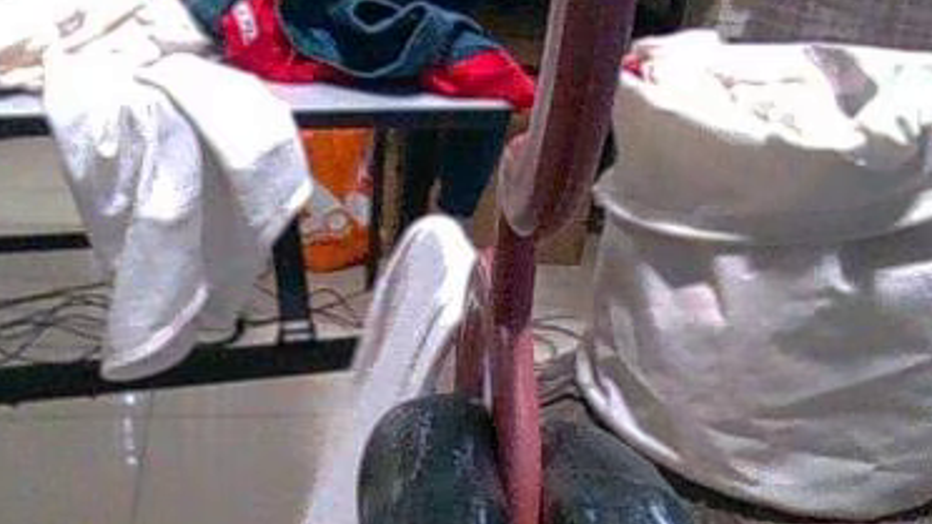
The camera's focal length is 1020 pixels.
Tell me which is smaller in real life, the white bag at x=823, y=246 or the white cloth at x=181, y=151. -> The white cloth.
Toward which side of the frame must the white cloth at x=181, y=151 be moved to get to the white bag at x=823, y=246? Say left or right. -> Right.
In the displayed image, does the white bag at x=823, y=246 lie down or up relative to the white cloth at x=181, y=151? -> Down.
